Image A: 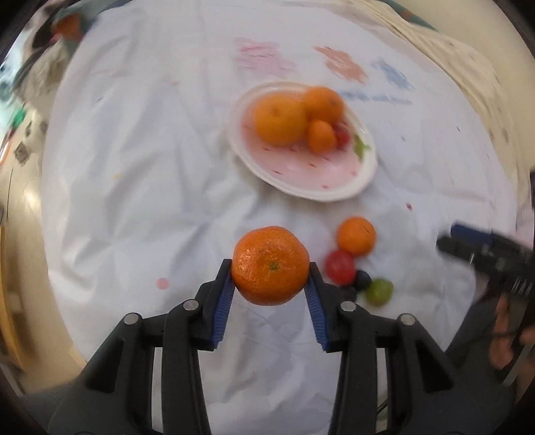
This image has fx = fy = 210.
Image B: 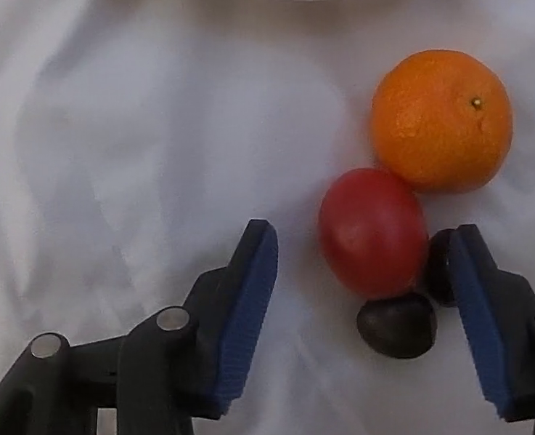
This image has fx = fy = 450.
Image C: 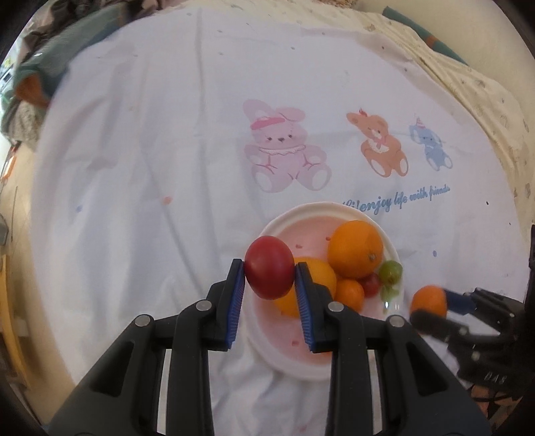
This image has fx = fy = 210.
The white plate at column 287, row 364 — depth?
~6.4 inches.

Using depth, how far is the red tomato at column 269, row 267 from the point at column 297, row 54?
~17.8 inches.

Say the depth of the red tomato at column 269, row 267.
~4.2 inches.

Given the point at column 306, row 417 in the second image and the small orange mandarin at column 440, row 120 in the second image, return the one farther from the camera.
The point at column 306, row 417 in the second image.

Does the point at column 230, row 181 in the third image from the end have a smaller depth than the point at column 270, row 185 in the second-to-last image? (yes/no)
No.

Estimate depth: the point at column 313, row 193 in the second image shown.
~5.3 inches.

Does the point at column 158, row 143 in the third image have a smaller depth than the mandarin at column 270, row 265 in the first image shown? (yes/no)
No.

